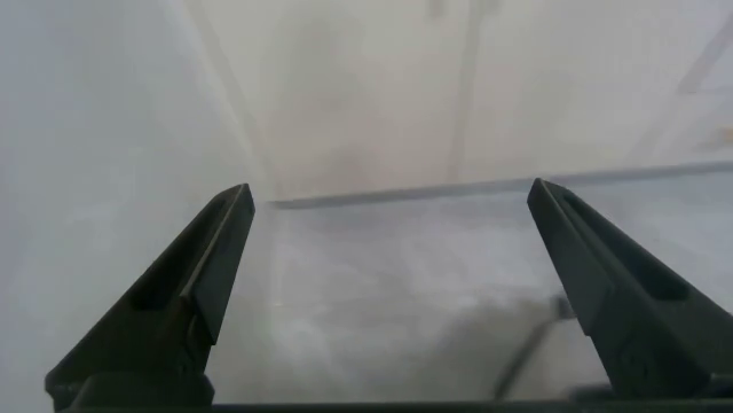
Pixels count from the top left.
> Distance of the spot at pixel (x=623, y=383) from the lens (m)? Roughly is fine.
0.09
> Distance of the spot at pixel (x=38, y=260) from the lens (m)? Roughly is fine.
0.29
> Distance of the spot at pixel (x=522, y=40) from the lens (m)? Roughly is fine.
0.55
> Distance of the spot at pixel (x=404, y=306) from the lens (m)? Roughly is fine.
0.80
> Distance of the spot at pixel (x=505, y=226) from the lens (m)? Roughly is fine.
0.88
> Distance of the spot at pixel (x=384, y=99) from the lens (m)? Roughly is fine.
0.62
